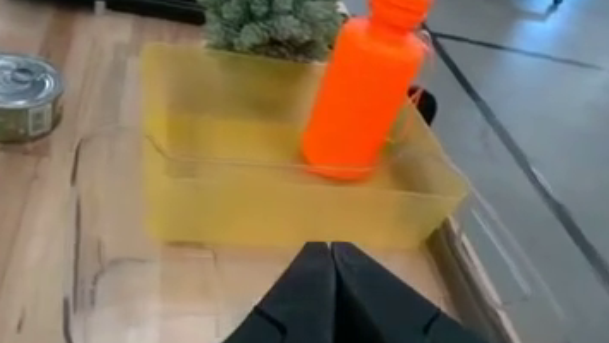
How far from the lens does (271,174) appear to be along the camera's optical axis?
0.496 meters

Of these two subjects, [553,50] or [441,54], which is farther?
[553,50]

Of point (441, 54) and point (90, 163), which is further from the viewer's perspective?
point (441, 54)

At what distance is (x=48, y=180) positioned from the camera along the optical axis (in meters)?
0.419

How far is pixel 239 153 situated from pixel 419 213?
17.4cm

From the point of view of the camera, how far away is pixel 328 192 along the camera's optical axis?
402 mm

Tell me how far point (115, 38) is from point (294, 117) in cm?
22.7

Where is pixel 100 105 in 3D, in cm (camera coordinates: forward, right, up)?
(51.0, -19.1, 6.2)

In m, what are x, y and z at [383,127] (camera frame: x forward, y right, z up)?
(0.489, 0.068, 0.038)

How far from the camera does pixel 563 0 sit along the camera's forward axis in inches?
189.58

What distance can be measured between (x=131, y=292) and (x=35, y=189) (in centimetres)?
11.7

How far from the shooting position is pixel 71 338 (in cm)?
32.6

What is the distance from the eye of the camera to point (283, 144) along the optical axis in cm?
54.2

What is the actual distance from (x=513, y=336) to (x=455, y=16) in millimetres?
3677

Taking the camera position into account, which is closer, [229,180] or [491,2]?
[229,180]

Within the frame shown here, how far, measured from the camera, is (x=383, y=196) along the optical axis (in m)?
0.416

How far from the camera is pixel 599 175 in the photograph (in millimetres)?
2603

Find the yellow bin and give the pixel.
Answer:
[294, 175]
